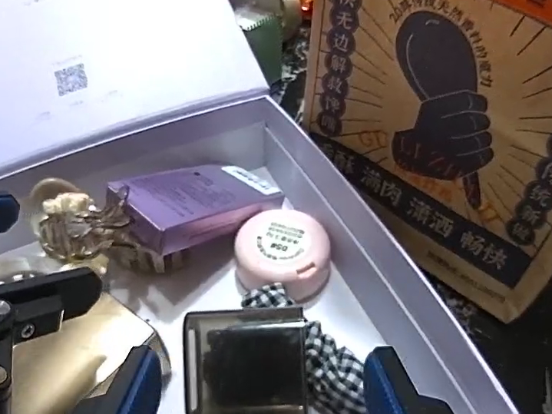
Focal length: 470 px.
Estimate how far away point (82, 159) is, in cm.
25.0
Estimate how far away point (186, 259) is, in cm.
25.8
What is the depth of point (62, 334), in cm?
18.5
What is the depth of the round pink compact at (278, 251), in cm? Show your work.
Actual size ≈ 4.9 cm
Edge pixels: (235, 241), (330, 264)
Size in pixels = √((330 − 235)² + (264 − 241)²) = 98 px
Distance from the camera = focal length × actual size / size in pixels = 470 × 4.9 / 98 = 23.5 cm
